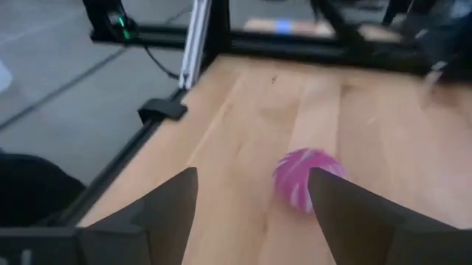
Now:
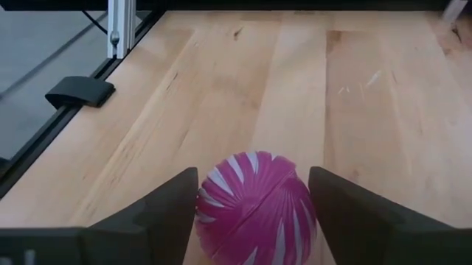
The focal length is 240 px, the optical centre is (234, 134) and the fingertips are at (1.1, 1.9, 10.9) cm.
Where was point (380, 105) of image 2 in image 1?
[375, 139]
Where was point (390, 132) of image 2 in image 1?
[380, 157]
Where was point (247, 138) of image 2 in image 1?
[283, 153]
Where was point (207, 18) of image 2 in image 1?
[250, 65]
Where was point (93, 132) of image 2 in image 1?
[175, 137]
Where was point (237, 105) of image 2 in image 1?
[275, 130]
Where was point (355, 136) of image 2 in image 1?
[357, 158]
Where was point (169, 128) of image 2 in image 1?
[228, 140]
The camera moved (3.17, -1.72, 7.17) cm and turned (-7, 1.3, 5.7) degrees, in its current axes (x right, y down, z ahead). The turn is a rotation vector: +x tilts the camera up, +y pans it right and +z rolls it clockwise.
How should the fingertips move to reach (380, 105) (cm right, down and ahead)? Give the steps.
Same point in image 1: (375, 139)
Lens distortion: small, but the shift is too small to rely on once the turn is undone
Depth by eye ≈ 15.0 cm
Right of the camera = (x - centre x) * depth / focal length = (380 - 234) * 15.0 / 240 = 9.1 cm
Down from the camera = (y - centre y) * depth / focal length = (105 - 134) * 15.0 / 240 = -1.8 cm
From the fingertips = (right, down, depth) - fingertips = (9.1, -1.8, 15.0) - (1.1, 1.9, 10.9) = (8.0, -3.7, 4.1) cm
Between the fingers? no
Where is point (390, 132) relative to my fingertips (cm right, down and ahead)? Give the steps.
Same point in image 1: (380, 157)
Lens distortion: small
Without the rotation = (380, 157) rotated by (7, -1.3, -5.7) degrees = (373, 113)
Parallax in y = 113 - 132 = -19 px
Pixels from centre = 113 - 134 = -21 px
Depth = (focal length * move down - pixels from centre * move ahead) / parallax = (240 * (-1.72) - (-21) * 7.17) / (-19) = (-412.8 - (-150.57)) / (-19) = -262.23 / (-19) = 13.8 cm
Right of the camera = (x - centre x) * depth / focal length = (390 - 234) * 13.8 / 240 = 9.0 cm
Down from the camera = (y - centre y) * depth / focal length = (132 - 134) * 13.8 / 240 = -0.1 cm
From the fingertips = (right, down, depth) - fingertips = (9.0, -0.1, 13.8) - (1.1, 1.9, 10.9) = (7.9, -2.0, 2.9) cm
Between the fingers? no
